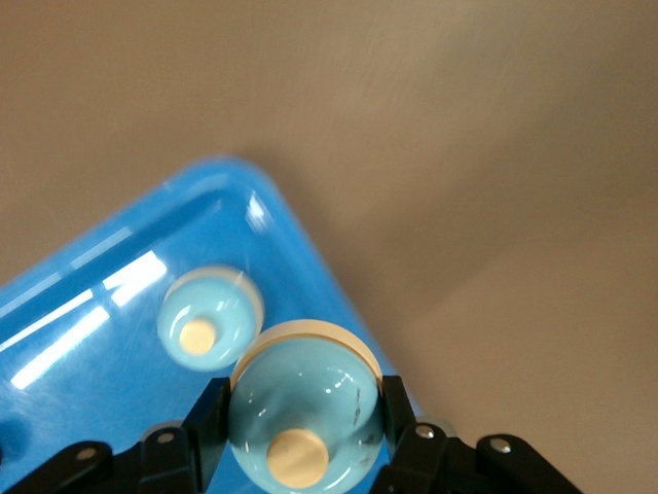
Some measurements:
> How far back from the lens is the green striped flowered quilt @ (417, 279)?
not in this picture
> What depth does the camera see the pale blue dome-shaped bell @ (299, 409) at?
approximately 127 mm
